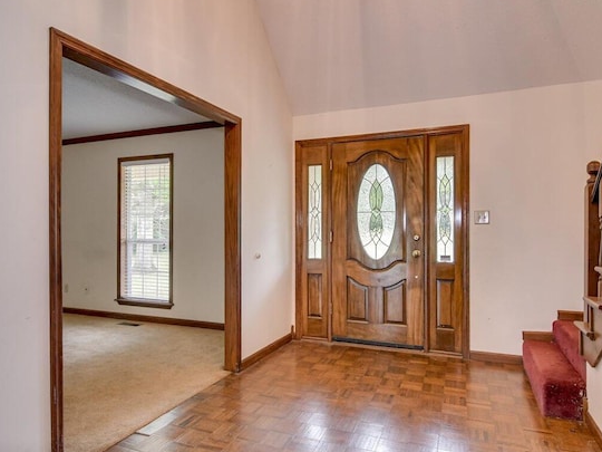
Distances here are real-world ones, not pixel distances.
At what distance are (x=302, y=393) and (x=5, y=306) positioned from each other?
1.94 meters

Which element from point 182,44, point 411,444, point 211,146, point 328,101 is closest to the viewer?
point 411,444

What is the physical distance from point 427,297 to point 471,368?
0.71 meters

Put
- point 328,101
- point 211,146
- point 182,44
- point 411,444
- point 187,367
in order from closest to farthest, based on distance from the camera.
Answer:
point 411,444 → point 182,44 → point 187,367 → point 328,101 → point 211,146

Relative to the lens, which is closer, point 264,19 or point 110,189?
point 264,19

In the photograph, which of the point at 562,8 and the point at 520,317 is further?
the point at 520,317

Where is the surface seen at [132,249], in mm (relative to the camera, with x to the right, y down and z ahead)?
(-2218, 308, 5449)

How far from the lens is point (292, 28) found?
144 inches

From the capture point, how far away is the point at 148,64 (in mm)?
2449

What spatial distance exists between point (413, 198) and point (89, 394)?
309cm

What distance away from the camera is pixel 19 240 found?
1.73 m

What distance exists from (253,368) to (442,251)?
199 cm

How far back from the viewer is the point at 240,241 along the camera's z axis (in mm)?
3369

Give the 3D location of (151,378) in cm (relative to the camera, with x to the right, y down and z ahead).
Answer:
(-116, 119, 322)

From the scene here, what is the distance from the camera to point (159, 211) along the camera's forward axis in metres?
5.28

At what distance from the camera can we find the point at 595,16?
3018 millimetres

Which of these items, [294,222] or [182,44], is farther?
[294,222]

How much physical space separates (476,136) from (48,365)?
11.8 ft

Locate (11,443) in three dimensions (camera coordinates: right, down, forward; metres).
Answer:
(-1.18, 0.89, 1.69)

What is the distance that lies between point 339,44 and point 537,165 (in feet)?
6.60

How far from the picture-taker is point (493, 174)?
3662 millimetres

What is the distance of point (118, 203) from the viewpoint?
17.9ft

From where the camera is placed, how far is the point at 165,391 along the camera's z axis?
2.96m
